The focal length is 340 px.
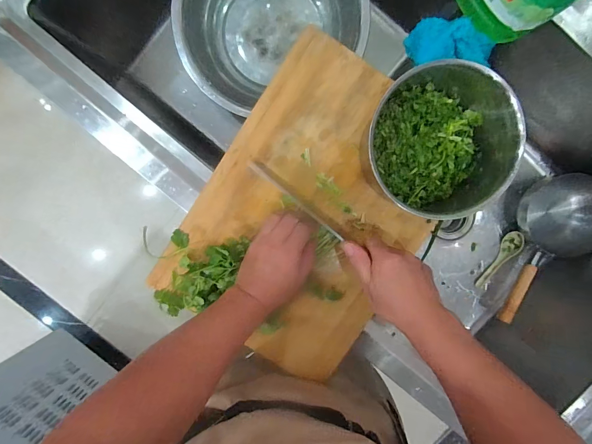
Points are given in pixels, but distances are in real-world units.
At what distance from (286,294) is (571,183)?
754mm

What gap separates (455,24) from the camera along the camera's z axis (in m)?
0.49

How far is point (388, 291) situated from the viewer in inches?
15.64

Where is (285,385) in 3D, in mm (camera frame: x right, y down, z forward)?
(-16, 239, 502)

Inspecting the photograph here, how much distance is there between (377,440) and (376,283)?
0.651 feet

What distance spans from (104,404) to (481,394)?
0.34 metres

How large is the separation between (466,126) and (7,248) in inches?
65.06

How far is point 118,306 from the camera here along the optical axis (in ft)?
4.59

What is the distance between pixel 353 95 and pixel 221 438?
1.531 ft

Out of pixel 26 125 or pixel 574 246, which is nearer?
pixel 574 246

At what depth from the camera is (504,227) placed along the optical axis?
2.719 ft

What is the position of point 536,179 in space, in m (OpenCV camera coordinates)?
(0.559, -0.100, 0.798)

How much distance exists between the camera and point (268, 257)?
44.2 cm

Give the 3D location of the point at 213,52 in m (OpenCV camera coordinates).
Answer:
(-0.176, -0.362, 0.733)

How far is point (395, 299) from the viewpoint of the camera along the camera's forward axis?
1.283ft

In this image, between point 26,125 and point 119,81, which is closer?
point 119,81

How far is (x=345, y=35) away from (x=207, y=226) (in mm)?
499

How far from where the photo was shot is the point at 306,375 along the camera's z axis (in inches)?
20.94

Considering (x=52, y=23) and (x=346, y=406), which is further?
(x=52, y=23)

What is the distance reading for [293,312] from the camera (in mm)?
522

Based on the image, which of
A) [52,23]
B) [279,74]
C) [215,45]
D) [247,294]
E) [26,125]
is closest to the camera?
[247,294]

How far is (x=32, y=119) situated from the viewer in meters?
1.32

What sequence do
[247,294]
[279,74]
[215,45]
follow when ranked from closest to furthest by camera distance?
1. [247,294]
2. [279,74]
3. [215,45]
